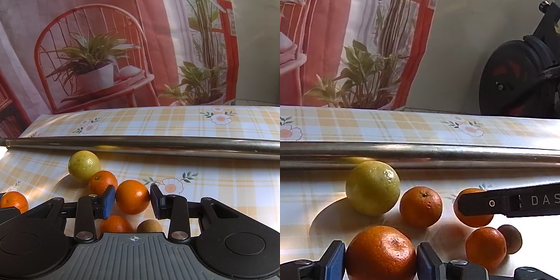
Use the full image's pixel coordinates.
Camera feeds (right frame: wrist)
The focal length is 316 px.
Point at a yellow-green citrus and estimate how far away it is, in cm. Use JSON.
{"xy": [373, 187], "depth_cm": 25.6}
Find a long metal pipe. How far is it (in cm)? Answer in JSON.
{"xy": [301, 156], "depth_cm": 28.8}
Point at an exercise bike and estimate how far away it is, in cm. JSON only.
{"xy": [532, 79], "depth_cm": 111.8}
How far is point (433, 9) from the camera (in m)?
0.921
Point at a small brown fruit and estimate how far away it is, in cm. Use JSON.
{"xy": [512, 239], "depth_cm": 26.0}
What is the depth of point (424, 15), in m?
0.906
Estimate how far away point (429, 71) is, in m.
1.427
